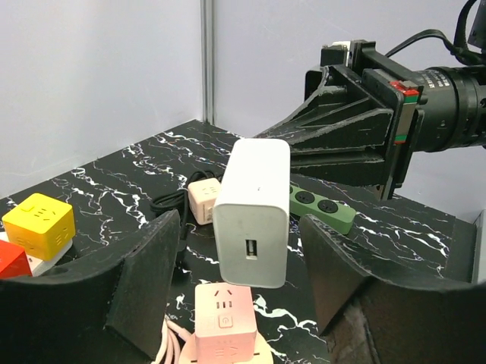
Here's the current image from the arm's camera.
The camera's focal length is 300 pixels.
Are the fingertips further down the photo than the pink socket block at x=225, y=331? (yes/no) no
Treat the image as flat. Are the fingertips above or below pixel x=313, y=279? above
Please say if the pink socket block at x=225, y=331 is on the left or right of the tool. left
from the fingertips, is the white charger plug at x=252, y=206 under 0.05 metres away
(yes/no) yes
